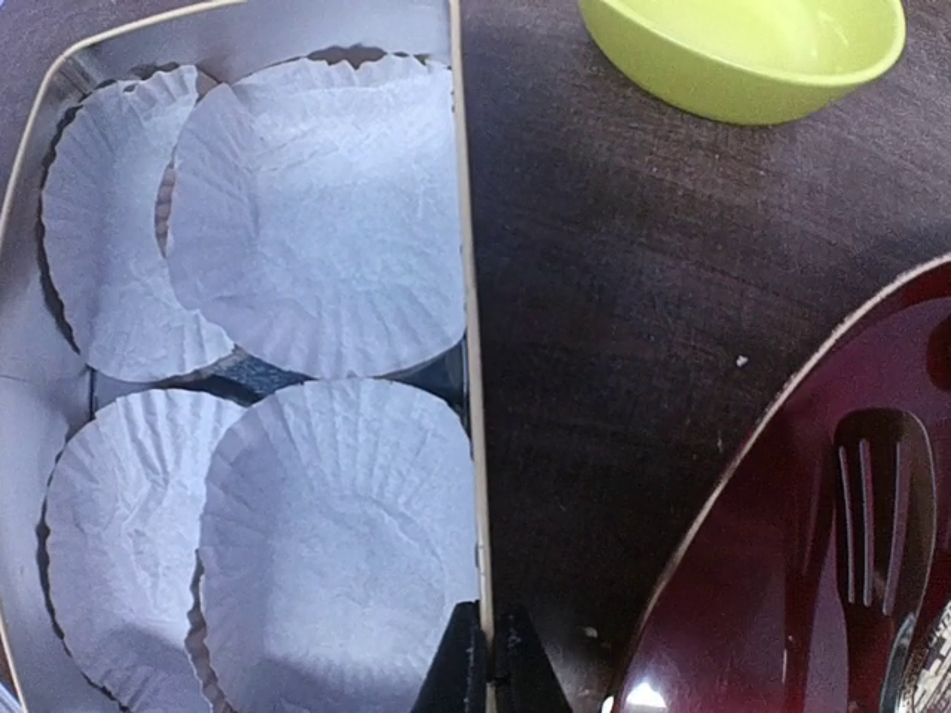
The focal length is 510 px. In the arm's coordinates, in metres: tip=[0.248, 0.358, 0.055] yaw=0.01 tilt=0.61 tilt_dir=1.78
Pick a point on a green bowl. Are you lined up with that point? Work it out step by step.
Green bowl: at (728, 60)
Spot straight below the gripper: (512, 571)
Gap right in the image ≈ 0.060 m
Gap up in the image ≈ 0.120 m
Image right, in the arm's axes = (cos(yaw), sin(yaw)) = (cos(0.01), sin(0.01)) = (1.000, 0.010)
Image up, in the arm's axes = (-sin(yaw), cos(yaw)) = (-0.010, 1.000)
Move = gap right × image right + gap up × image up = 0.060 × (1.000, 0.010) + 0.120 × (-0.010, 1.000) = (0.059, 0.121) m
New position = tip + move = (0.248, 0.358) + (0.059, 0.121) = (0.307, 0.479) m
Length of the move = √(0.059² + 0.121²) = 0.135 m
Lined up (within 0.02 m)? 0.135 ≥ 0.02, so no
